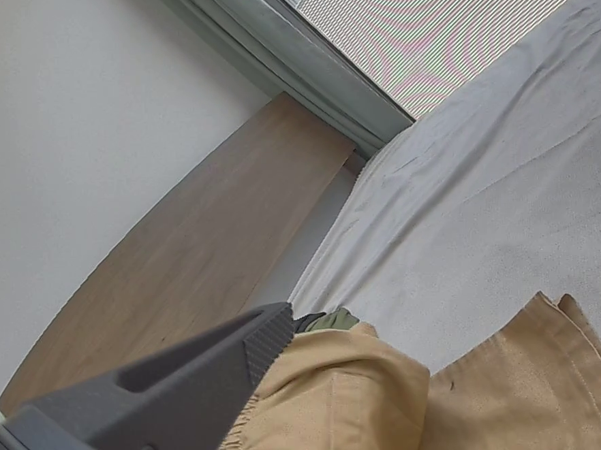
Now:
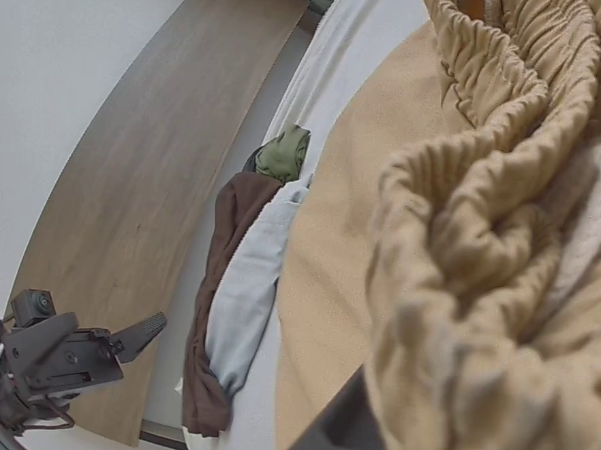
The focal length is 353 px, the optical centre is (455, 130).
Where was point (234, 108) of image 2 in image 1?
[272, 243]
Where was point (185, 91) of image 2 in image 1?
[229, 217]
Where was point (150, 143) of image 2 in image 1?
[188, 262]
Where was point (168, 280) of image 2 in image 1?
hidden
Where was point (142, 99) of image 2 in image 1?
[187, 216]
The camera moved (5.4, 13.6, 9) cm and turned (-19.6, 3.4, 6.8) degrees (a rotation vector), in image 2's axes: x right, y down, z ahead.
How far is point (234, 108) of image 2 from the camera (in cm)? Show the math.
Same point in image 1: (272, 243)
Lens distortion: too large to triangulate
Depth by eye ≈ 96.8 cm
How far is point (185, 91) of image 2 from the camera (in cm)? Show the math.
Same point in image 1: (229, 217)
Lens distortion: too large to triangulate
Depth by eye ≈ 88.4 cm
